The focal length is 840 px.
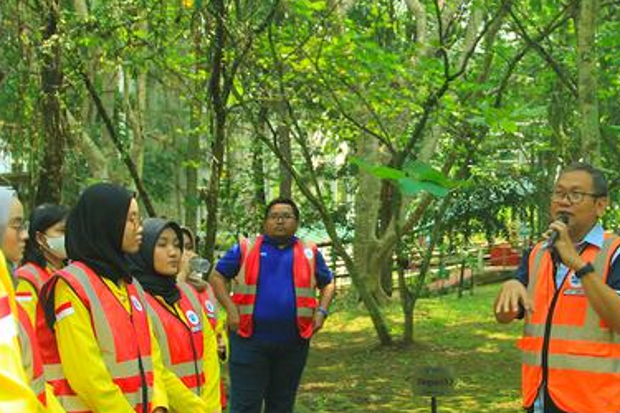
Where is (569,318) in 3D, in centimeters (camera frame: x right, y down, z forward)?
(113, 49, 359)

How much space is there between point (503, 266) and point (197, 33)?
1659 centimetres

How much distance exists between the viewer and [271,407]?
6091mm

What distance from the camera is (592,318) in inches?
139

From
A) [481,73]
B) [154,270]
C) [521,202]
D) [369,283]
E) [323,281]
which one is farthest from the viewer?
[521,202]

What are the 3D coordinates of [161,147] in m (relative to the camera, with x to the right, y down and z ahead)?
(-3.48, -1.40, 20.48)

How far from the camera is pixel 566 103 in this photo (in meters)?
9.44

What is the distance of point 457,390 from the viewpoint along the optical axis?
9.07 meters

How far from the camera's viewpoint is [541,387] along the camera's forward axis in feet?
11.9

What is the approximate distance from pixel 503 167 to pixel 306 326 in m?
3.19

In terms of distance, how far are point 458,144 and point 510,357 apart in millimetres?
3178

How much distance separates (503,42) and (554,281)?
24.2 ft

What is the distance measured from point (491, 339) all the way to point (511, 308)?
28.6 ft

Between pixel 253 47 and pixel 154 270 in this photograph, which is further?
pixel 253 47

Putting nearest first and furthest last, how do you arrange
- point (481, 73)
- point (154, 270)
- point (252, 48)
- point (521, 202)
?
1. point (154, 270)
2. point (252, 48)
3. point (481, 73)
4. point (521, 202)

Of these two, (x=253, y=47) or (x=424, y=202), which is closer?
(x=253, y=47)

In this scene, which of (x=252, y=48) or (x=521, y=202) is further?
(x=521, y=202)

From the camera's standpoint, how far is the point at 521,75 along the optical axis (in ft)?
35.6

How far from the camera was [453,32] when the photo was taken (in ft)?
39.9

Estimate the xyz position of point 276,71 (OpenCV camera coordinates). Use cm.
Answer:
(-31, -132, 831)

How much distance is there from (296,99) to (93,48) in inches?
78.8

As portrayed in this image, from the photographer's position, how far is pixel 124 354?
3.42 m

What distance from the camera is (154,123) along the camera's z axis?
63.2 ft
